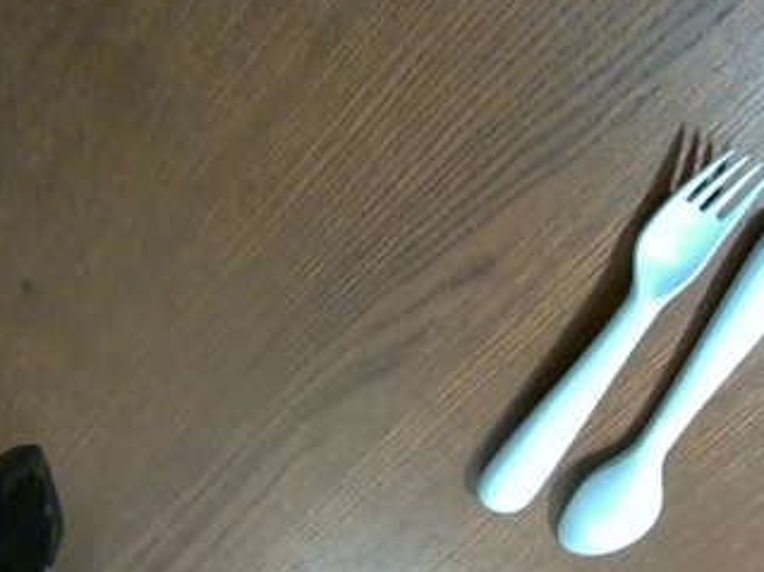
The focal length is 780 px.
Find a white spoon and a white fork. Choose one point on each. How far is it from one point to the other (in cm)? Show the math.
White spoon: pixel (616, 499), depth ~ 29.1 cm
White fork: pixel (686, 230), depth ~ 25.4 cm
Gap across the image ~ 10.3 cm
Depth gap = 29.1 - 25.4 = 3.7 cm
Total distance = sqrt(gap across the image**2 + depth gap**2) = sqrt(10.3**2 + 3.7**2) = 10.9 cm
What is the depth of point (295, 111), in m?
0.246
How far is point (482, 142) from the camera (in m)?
0.249
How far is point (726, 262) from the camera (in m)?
0.263
